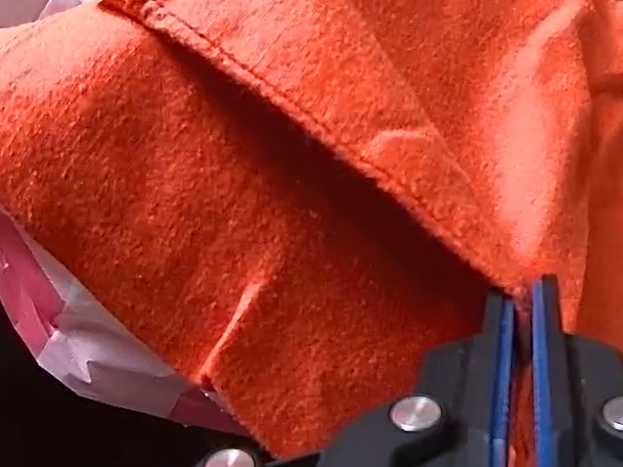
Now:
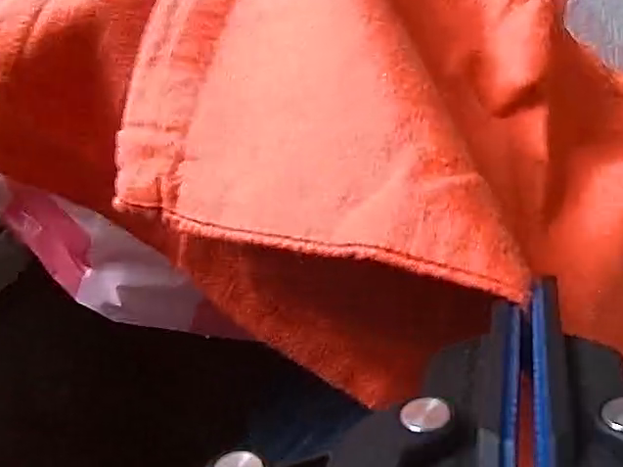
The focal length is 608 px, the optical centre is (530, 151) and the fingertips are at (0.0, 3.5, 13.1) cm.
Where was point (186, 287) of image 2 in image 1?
[167, 380]
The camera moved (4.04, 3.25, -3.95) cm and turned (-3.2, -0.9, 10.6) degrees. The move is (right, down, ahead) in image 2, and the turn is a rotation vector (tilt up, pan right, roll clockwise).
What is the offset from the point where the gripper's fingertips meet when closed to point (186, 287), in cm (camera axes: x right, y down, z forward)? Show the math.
Match in image 1: (167, 380)
Lens distortion: too large to triangulate
Estimated depth ≈ 22.7 cm
Right of the camera ≈ -14.9 cm
Down from the camera ≈ 5.8 cm
From the fingertips = (right, down, depth) − fingertips = (-14.9, 5.8, 22.7) − (0.0, 3.5, 13.1) = (-14.9, 2.3, 9.6) cm
Between the fingers? no
